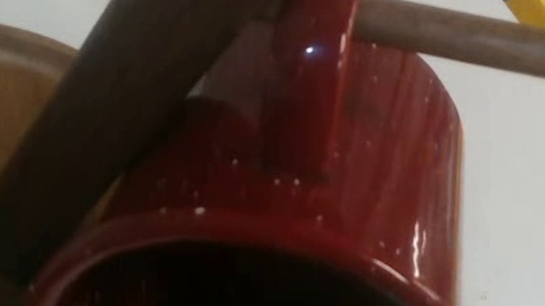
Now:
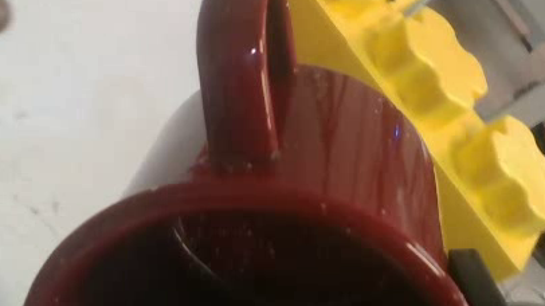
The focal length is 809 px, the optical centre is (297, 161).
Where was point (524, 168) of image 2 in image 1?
out of view
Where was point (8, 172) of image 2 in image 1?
hidden
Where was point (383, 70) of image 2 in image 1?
out of view
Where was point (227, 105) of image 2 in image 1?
moved
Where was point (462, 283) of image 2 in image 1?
on the gripper
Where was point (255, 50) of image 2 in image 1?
moved
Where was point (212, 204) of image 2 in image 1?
moved
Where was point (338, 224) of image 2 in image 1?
moved
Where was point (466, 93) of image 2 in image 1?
out of view
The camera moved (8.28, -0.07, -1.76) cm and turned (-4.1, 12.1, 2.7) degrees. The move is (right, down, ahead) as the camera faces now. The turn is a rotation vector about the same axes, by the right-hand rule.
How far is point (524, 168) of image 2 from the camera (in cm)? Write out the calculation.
Same point in image 1: out of view, so can't triangulate
Estimated depth ~ 87.0 cm
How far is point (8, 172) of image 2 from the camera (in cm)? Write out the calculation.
Same point in image 1: hidden, so can't triangulate
Estimated depth ~ 36.7 cm
